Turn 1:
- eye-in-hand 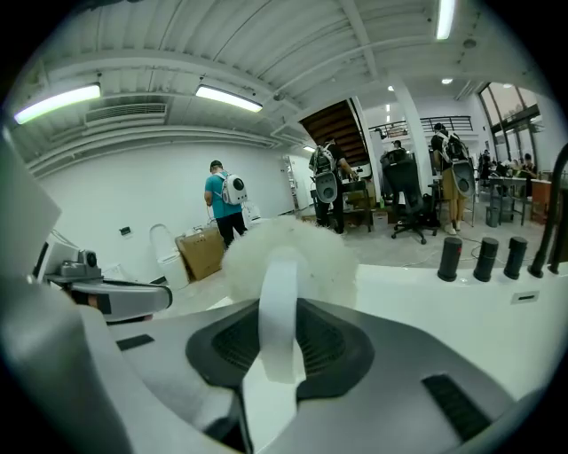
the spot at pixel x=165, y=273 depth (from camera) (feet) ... 4.7
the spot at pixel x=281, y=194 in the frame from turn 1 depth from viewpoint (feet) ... 13.6
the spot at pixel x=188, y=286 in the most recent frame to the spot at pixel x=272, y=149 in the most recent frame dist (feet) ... 13.4
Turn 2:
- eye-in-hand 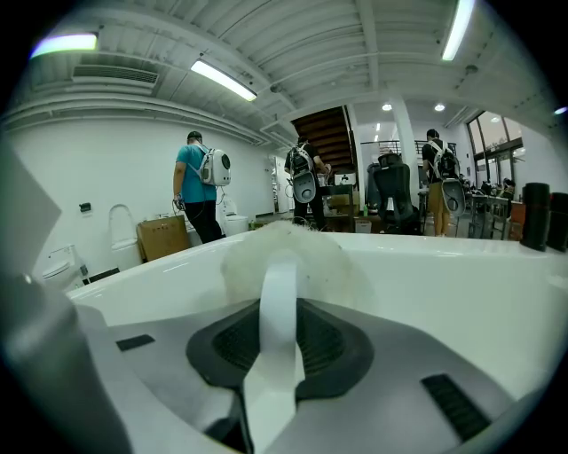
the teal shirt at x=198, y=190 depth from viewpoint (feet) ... 4.4
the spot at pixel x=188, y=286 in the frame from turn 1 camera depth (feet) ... 5.1
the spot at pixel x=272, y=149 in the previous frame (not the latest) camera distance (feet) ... 12.3
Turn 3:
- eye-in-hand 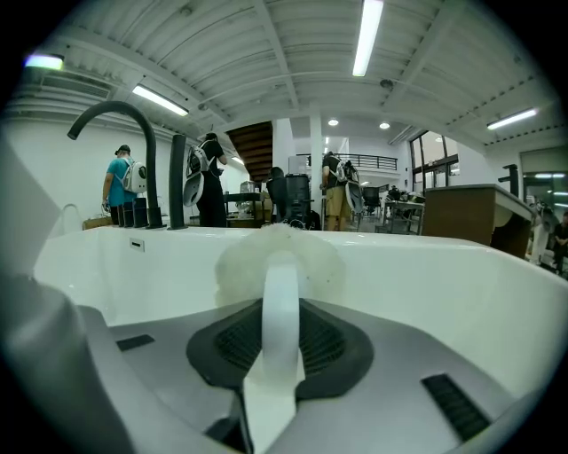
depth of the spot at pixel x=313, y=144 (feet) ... 7.5
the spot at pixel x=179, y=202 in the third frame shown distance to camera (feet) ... 0.7
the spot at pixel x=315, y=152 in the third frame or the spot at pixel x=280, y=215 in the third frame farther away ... spot at pixel x=315, y=152 in the third frame
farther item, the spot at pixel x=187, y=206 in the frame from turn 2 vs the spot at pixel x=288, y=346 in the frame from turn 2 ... spot at pixel x=187, y=206 in the frame from turn 2
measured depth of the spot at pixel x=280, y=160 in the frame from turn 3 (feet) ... 10.0
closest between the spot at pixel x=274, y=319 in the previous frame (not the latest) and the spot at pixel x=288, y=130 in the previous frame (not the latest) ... spot at pixel x=274, y=319 in the previous frame (not the latest)
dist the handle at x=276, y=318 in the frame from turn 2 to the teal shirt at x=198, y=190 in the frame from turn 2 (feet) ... 5.5
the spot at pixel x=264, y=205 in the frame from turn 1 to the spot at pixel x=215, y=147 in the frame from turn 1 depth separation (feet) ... 3.7
